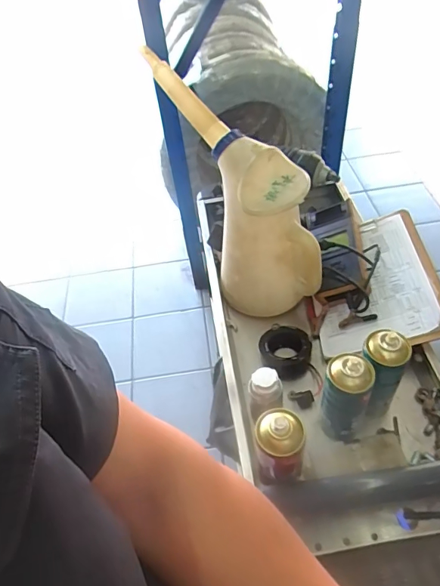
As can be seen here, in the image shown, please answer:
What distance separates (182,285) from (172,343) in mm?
271

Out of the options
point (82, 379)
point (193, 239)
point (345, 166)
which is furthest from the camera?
point (345, 166)

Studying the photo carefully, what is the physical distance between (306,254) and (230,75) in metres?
0.909

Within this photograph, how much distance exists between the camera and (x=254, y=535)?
32.1 centimetres

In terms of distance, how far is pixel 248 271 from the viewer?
2.580ft

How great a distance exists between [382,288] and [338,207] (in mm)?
212

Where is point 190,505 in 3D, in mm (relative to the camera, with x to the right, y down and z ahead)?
(-21, 151, 311)

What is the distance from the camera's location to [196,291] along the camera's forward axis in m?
1.861

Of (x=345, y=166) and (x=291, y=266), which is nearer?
(x=291, y=266)

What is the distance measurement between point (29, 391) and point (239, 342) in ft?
2.224

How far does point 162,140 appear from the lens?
1.475 m

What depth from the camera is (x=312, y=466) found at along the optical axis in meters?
0.657

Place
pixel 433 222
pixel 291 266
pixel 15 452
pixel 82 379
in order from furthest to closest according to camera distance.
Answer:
pixel 433 222, pixel 291 266, pixel 82 379, pixel 15 452

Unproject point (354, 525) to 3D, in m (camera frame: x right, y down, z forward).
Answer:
(0.182, 0.317, 0.597)

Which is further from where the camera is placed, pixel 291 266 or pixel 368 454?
pixel 291 266

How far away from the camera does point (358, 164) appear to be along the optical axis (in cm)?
233.8

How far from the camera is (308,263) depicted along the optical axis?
0.771m

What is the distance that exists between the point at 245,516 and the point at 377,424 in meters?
0.450

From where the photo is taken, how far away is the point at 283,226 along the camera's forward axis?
0.724 m

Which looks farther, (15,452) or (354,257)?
(354,257)

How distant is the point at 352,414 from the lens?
2.043 ft

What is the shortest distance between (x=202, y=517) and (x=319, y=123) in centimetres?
152.8

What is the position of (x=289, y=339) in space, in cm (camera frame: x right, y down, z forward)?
(12.9, 8.6, 80.9)
